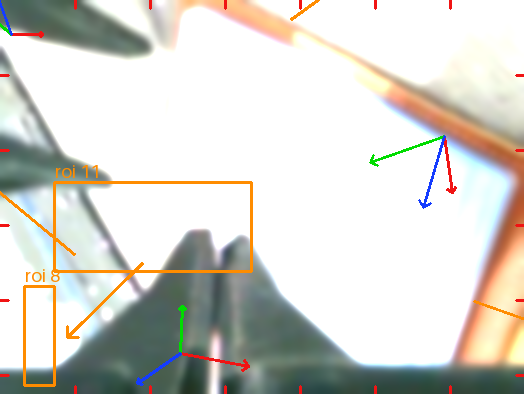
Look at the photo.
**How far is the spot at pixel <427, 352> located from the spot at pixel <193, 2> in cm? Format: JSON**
{"answer_cm": 14.9}

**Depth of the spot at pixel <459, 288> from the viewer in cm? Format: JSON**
{"answer_cm": 20.2}

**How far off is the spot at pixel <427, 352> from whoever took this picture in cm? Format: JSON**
{"answer_cm": 21.6}

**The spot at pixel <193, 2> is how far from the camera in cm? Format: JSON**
{"answer_cm": 27.4}

